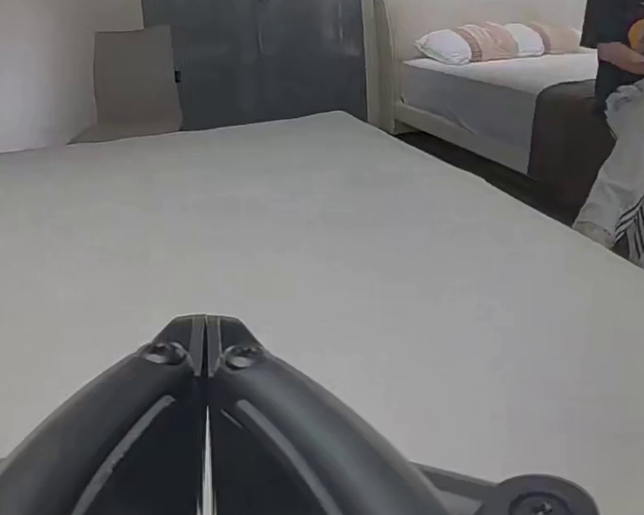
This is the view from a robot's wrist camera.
Find the depth of the spot at x=452, y=7. Use a full sentence.
The camera sees the spot at x=452, y=7 at a depth of 283.1 cm.
Find the depth of the spot at x=102, y=348. Use a full sentence.
In camera coordinates, the spot at x=102, y=348 has a depth of 48.0 cm.
How far from the camera would you say the spot at x=208, y=19 is? Use a full sentence.
The camera is separated from the spot at x=208, y=19 by 257.4 cm.
From the viewpoint of this shot, is the spot at x=267, y=28 under 100 cm away? True or false?
false
What's the camera's distance to the spot at x=180, y=275? Use a full sentence.
The spot at x=180, y=275 sits 61.7 cm from the camera.
Q: distance between the spot at x=267, y=28 and the spot at x=452, y=7? Use a full sentence.
The vector from the spot at x=267, y=28 to the spot at x=452, y=7 has a length of 127.3 cm.
